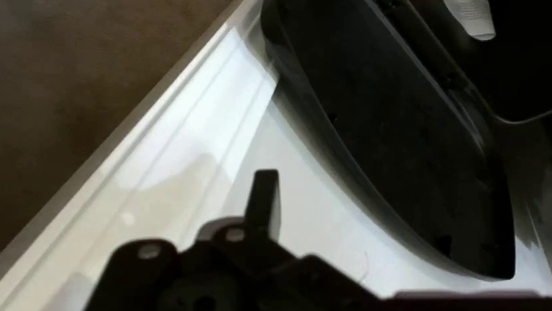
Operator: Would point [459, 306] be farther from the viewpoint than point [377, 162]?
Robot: no
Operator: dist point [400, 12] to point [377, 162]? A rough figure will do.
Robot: 0.23 m
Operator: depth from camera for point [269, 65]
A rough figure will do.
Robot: 0.42 m
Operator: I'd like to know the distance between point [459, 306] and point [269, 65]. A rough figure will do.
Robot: 0.34 m
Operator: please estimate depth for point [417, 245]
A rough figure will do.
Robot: 0.42 m
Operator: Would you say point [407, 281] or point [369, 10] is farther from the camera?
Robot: point [369, 10]
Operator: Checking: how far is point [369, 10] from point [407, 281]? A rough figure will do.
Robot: 0.34 m
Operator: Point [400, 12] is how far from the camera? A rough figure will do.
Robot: 0.61 m
